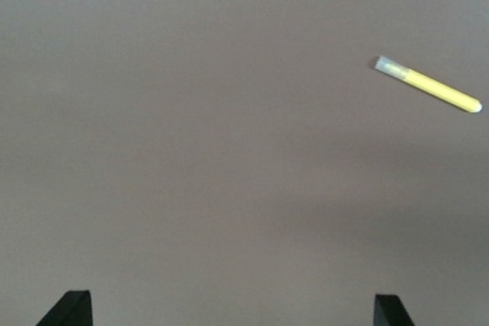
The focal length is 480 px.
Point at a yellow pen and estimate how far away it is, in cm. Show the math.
Location: (383, 66)
Opposite edges: (377, 61), (481, 109)
Size in the image = √((481 - 377)² + (109 - 61)²) = 115 px
True size ≈ 13.5 cm
Depth = focal length × true size / size in the image = 480 × 13.5 / 115 = 56.3 cm
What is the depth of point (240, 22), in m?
0.534
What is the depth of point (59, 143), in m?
0.566
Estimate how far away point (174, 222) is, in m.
0.593
